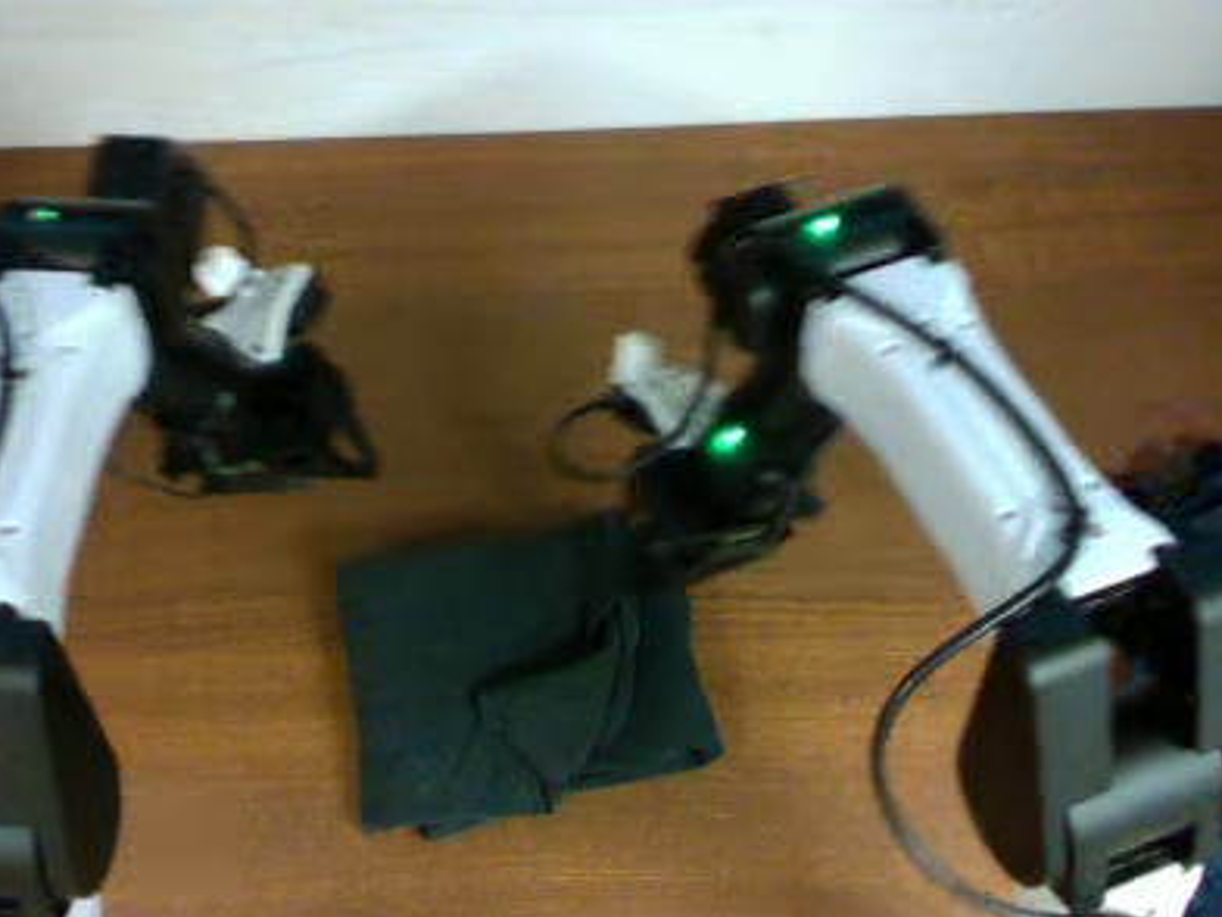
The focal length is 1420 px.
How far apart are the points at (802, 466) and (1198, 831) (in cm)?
26.6
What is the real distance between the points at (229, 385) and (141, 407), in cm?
4.6
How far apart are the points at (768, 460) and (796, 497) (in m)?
0.068
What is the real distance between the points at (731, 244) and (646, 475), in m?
0.126
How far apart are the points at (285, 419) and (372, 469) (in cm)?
9.2
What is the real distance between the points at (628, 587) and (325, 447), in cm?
19.2
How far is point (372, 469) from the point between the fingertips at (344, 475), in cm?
2.8
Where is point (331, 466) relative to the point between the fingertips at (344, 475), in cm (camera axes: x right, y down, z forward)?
0.5, 0.0, -8.7
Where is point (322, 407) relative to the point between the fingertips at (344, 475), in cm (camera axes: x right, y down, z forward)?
-0.1, -3.2, -8.3
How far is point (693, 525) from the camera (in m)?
0.731
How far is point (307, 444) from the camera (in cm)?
74.5
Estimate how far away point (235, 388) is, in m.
0.735
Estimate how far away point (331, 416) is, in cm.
77.6
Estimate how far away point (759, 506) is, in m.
0.749
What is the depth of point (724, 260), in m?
0.734
